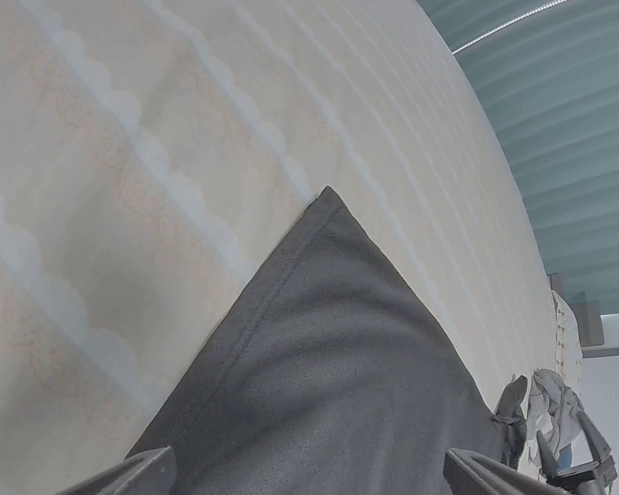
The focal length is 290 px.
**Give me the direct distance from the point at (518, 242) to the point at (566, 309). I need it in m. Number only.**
0.852

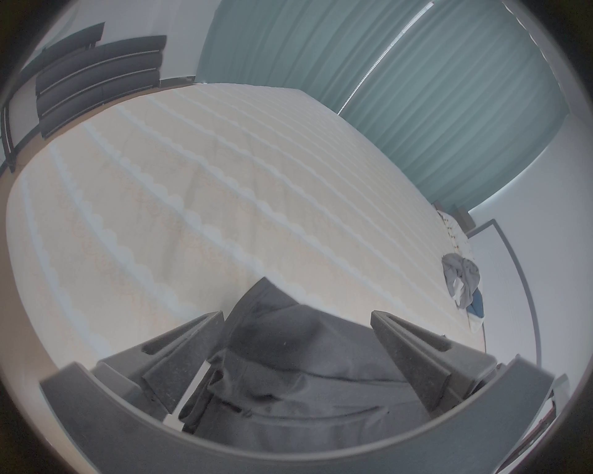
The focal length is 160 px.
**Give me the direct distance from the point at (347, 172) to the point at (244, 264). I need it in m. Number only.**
0.378

